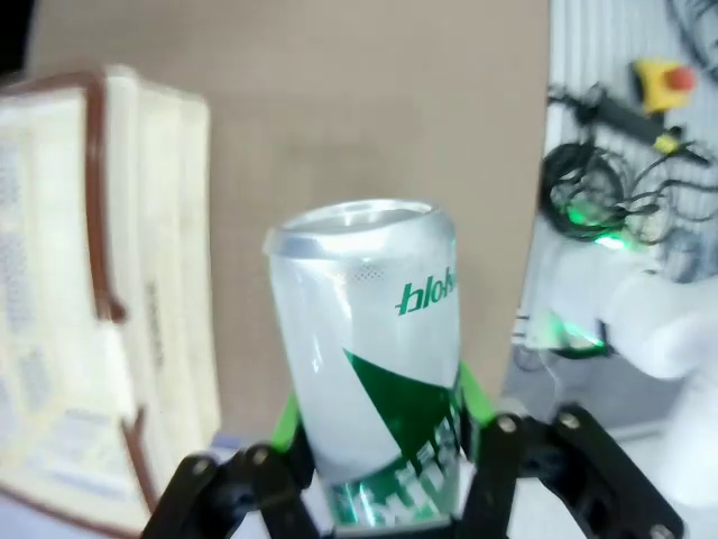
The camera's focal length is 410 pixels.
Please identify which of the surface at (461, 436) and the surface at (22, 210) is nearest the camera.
The surface at (461, 436).
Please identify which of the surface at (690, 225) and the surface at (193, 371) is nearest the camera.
The surface at (193, 371).
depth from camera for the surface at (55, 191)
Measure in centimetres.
36.8 centimeters.
